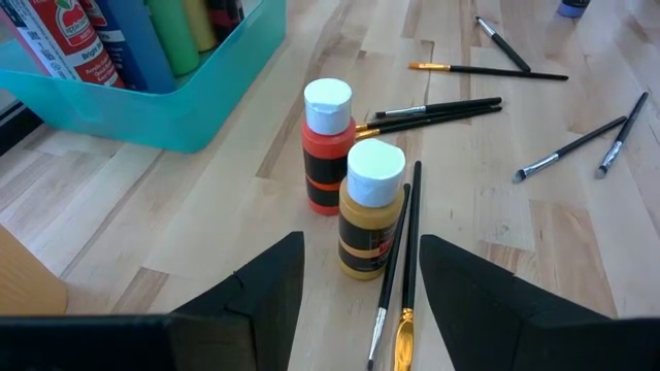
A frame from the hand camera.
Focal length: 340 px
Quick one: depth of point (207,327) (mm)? 43 millimetres
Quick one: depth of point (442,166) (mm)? 277 millimetres
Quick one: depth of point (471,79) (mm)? 360 millimetres
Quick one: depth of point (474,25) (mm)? 430 millimetres
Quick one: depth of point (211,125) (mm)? 300 millimetres
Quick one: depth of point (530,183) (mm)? 262 millimetres
